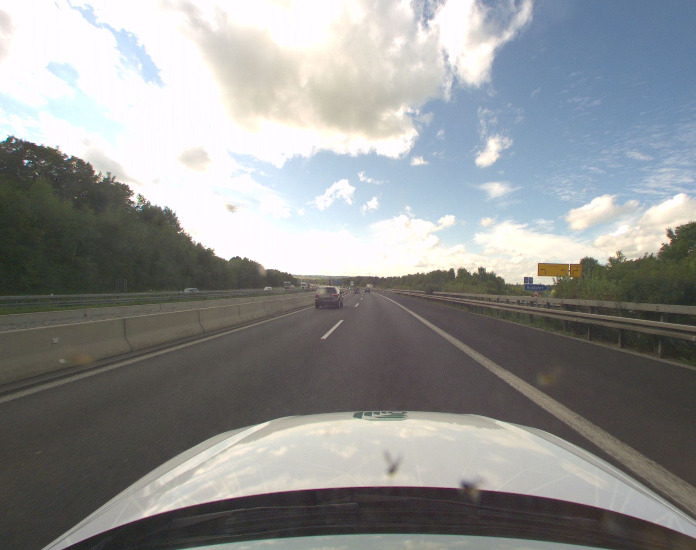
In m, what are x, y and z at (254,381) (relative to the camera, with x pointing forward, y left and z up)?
(5.61, 1.53, -1.75)

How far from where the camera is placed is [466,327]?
39.5 ft

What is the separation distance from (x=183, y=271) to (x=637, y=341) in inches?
3084

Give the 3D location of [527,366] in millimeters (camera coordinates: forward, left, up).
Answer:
(6039, -3473, -1732)

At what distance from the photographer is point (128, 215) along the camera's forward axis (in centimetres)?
6449

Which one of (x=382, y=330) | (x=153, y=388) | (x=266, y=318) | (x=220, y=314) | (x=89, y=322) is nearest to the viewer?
(x=153, y=388)

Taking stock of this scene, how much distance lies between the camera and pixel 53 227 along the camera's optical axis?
4321 centimetres

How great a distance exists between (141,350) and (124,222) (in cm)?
6363

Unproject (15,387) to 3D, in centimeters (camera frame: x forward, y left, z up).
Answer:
(591, 543, -184)

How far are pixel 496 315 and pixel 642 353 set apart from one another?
9731mm

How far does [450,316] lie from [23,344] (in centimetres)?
1555

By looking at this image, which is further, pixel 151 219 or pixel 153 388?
pixel 151 219

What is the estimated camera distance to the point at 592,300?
31.6 feet

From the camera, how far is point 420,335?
10.5m

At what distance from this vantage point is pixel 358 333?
447 inches

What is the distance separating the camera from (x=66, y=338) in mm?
7291

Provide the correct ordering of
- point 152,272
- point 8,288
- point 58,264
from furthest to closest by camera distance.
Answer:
1. point 152,272
2. point 58,264
3. point 8,288

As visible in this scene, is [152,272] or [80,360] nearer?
[80,360]

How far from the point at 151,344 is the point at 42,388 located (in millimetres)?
3940

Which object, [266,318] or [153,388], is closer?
[153,388]

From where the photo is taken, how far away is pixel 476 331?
1089 centimetres

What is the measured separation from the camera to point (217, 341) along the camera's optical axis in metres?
10.3

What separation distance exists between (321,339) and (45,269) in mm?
48091
